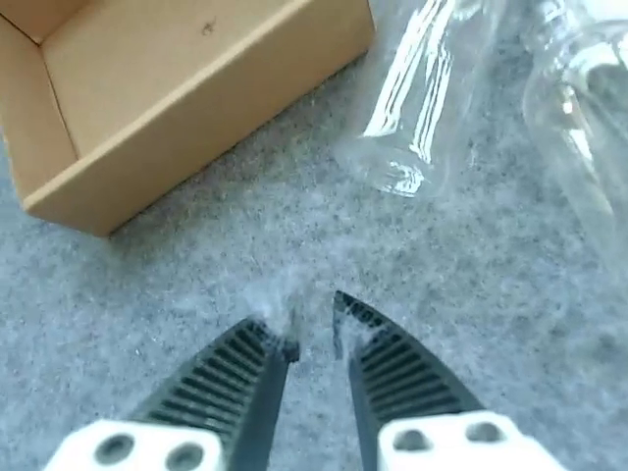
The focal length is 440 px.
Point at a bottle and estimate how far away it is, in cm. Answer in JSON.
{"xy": [402, 144], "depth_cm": 16.6}
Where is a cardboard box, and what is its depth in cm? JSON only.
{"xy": [125, 93], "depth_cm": 21.6}
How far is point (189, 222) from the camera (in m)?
0.187
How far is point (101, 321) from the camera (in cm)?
18.7
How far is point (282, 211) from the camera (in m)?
0.174
